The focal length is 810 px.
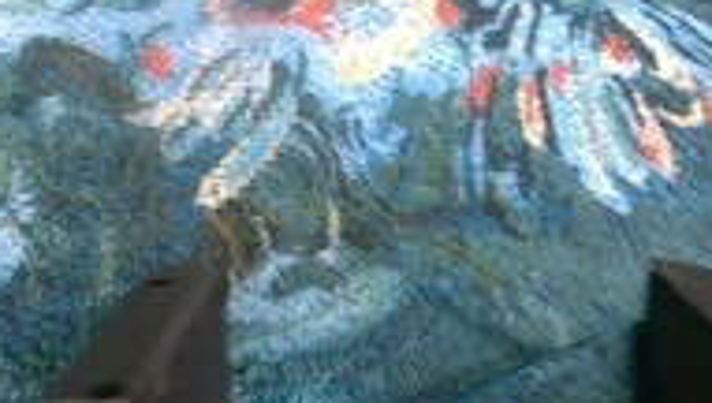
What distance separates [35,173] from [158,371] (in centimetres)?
5.1

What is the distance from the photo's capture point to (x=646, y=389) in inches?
3.72

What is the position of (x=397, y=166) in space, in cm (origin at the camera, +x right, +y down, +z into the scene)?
(0.6, -0.5, 13.0)

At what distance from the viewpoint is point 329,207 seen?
0.123 m

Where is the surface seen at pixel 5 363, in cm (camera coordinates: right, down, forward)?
(-4.1, 1.9, 9.4)

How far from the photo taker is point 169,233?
112 mm

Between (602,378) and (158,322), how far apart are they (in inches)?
2.07

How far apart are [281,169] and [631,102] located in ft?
0.220

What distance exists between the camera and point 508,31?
0.505 feet

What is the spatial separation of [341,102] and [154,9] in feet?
0.111

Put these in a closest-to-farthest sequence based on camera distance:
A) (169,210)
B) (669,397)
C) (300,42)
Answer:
(669,397) → (169,210) → (300,42)

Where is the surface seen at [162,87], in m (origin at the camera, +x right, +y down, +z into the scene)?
(-0.030, -0.017, 0.126)

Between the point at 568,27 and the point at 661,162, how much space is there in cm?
3.4

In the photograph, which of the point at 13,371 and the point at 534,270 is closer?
the point at 13,371

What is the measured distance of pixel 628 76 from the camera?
6.00 inches

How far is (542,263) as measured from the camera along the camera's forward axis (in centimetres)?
12.5

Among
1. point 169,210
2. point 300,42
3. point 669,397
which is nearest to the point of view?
point 669,397

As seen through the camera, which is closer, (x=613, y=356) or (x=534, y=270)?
(x=613, y=356)

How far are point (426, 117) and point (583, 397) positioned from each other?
0.060 meters

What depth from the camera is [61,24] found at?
128 mm

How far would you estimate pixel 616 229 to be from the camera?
13.1 cm

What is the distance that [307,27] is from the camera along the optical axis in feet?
0.465

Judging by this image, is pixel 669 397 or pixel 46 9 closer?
pixel 669 397
